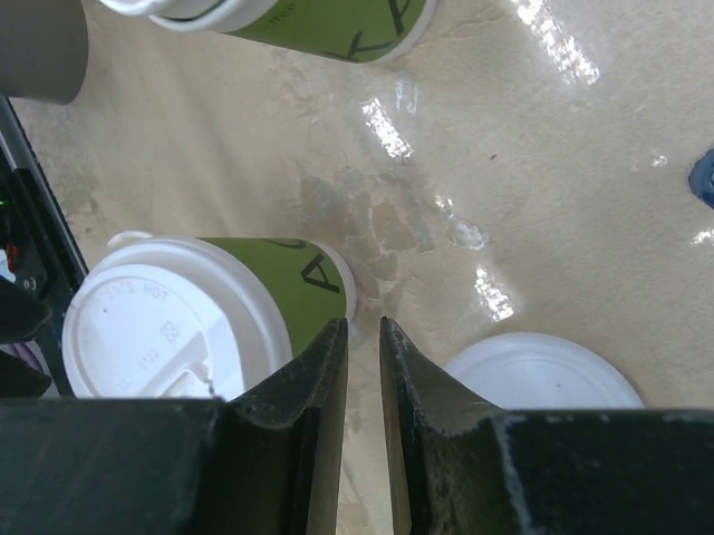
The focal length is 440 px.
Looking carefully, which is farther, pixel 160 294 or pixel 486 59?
pixel 486 59

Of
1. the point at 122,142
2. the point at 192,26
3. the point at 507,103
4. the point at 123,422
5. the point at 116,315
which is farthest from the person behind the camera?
the point at 122,142

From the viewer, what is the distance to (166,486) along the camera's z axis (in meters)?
0.03

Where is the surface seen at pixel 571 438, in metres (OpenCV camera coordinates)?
(0.015, 0.012, 0.032)

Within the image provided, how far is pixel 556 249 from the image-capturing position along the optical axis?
0.19 metres

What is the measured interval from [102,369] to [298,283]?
0.08 meters

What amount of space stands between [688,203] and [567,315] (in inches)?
2.47

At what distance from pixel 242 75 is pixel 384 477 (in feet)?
0.86

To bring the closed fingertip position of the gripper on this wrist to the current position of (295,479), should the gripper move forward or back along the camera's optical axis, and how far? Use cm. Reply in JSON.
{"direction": "back", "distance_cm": 9.4}

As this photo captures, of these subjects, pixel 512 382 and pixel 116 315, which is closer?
pixel 116 315

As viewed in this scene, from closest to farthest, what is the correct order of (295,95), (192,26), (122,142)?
(192,26) → (295,95) → (122,142)

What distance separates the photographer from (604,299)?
0.18 m

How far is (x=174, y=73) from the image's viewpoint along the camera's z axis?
31.0cm

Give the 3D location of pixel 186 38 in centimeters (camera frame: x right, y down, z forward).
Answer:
(-12.2, -16.2, 29.7)

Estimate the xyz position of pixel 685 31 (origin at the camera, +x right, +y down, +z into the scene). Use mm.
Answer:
(115, -87, 156)

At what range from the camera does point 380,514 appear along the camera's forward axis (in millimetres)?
267

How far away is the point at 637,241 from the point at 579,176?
35 mm

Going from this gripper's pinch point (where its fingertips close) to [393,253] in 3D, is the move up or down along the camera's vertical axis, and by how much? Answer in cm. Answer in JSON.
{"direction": "up", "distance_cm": 2.9}

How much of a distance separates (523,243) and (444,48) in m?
0.10

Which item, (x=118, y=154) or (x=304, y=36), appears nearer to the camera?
(x=304, y=36)

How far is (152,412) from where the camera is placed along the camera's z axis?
0.110 feet

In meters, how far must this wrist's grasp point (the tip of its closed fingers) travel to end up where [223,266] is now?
0.06

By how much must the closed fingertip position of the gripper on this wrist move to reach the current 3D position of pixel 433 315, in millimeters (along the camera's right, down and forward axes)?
(36, 4, 78)

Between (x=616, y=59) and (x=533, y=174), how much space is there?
2.03 inches

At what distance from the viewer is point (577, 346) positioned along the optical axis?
0.17 metres

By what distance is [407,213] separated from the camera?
0.23 metres

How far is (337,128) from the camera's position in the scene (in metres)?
0.24
